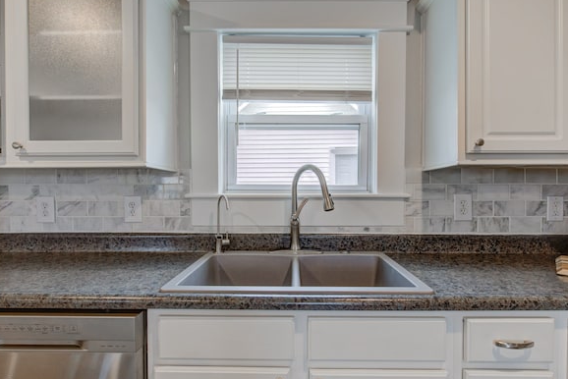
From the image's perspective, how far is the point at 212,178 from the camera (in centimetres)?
148

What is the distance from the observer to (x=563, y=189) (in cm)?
142

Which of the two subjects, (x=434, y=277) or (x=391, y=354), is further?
(x=434, y=277)

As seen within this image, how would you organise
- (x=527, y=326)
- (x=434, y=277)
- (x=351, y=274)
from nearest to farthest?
1. (x=527, y=326)
2. (x=434, y=277)
3. (x=351, y=274)

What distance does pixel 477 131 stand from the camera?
3.78 feet

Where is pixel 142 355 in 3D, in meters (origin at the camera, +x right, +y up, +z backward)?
(-0.39, -0.46, -0.86)

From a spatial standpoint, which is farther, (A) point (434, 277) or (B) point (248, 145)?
(B) point (248, 145)

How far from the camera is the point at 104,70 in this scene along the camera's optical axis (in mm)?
1183

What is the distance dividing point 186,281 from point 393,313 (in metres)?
0.65

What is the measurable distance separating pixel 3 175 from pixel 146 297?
117cm

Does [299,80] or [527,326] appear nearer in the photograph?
[527,326]

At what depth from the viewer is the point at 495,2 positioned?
3.78ft

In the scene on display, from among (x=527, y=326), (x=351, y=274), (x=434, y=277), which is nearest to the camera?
(x=527, y=326)

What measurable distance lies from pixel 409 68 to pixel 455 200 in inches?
25.6

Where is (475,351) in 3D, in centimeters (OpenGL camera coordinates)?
(52, -44, -85)

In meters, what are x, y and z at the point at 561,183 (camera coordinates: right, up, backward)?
(1.26, 0.03, -1.43)

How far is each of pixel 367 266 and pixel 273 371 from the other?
2.12 ft

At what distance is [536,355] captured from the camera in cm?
84

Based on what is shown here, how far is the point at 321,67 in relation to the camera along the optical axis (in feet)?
5.06

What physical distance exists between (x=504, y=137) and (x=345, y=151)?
65 centimetres

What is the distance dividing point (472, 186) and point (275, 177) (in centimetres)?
91

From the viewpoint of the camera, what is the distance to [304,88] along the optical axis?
5.07 feet

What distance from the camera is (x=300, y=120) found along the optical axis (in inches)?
60.9
